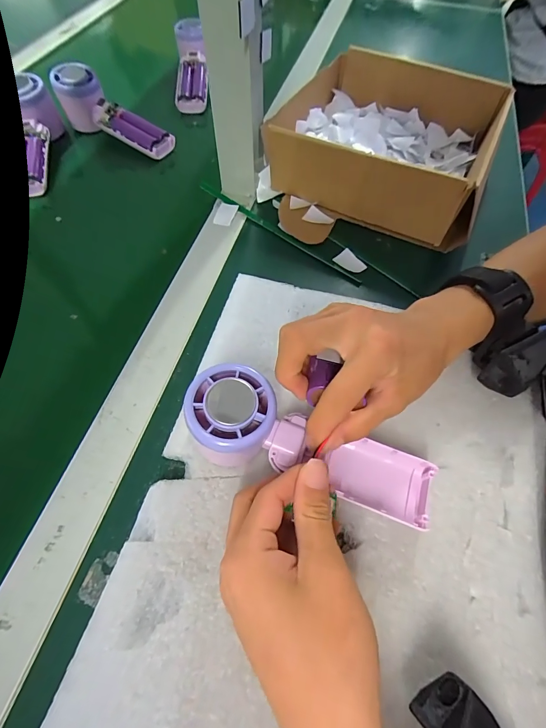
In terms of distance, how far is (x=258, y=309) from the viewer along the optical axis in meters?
0.308

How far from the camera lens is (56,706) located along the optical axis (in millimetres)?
183

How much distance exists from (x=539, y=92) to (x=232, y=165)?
3.613ft

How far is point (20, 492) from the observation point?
543mm

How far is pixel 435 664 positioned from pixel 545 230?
1.111ft

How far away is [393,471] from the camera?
0.232m

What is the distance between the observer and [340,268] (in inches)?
13.58

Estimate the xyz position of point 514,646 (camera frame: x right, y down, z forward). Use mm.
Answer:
(136, 159, 195)

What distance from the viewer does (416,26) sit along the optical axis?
2.322 ft

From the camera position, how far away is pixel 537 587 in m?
0.209

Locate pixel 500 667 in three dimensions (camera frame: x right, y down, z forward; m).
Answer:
(0.125, 0.167, 0.191)

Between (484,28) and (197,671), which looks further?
(484,28)

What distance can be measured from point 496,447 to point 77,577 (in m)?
0.300

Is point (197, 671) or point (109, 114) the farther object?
point (109, 114)

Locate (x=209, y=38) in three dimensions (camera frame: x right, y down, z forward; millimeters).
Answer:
(-52, -265, 281)

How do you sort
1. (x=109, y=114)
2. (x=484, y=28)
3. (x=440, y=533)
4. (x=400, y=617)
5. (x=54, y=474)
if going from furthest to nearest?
(x=484, y=28), (x=54, y=474), (x=109, y=114), (x=440, y=533), (x=400, y=617)

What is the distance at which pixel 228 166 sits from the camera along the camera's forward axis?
14.76 inches

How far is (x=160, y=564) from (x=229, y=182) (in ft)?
1.212

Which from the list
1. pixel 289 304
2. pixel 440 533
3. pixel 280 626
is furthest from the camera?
pixel 289 304

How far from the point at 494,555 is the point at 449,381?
12.2 cm

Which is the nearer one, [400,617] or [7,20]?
[400,617]

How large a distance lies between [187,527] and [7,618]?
0.117 metres

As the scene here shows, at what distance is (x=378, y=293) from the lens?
1.076 feet
